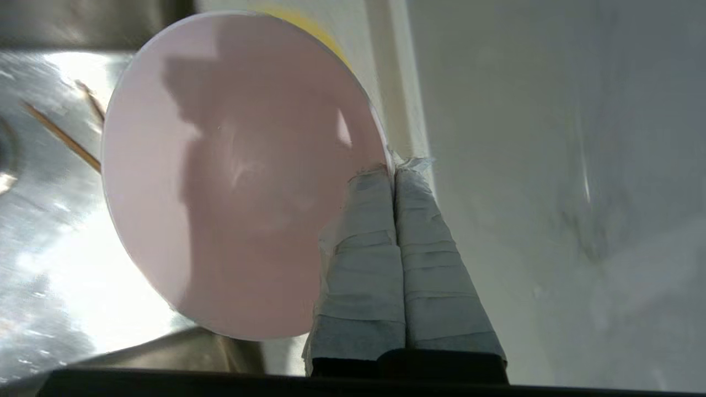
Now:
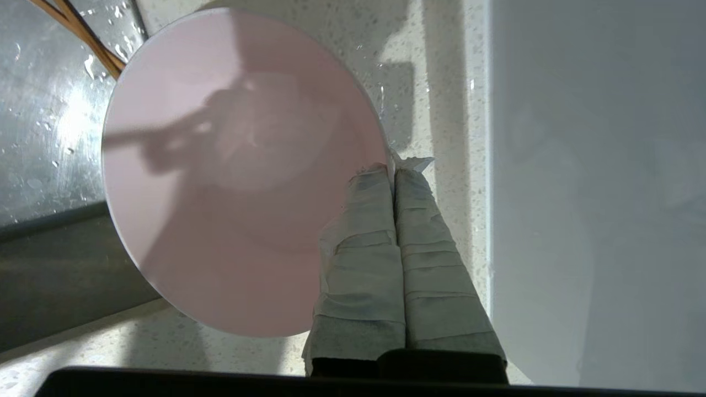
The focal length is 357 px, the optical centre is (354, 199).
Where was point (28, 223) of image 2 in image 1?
[89, 364]
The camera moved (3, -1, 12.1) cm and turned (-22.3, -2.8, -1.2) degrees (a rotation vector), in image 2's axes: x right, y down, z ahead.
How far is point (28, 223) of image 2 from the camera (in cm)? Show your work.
Match in image 1: (89, 364)
Lens distortion: small
Corrected for the turn = (89, 364) rotated by (22.3, 2.8, 1.2) degrees = (135, 207)
Disparity in x = 135 − 28 = 107 px
Pixels from centre = 135 − 354 = -219 px
Depth = (focal length × move right − pixels from centre × move ahead) ÷ disparity = (357 × 3 − (-219) × 12.1) ÷ 107 = (1071 − (-2649.9)) ÷ 107 = 3720.9 ÷ 107 = 34.8 cm
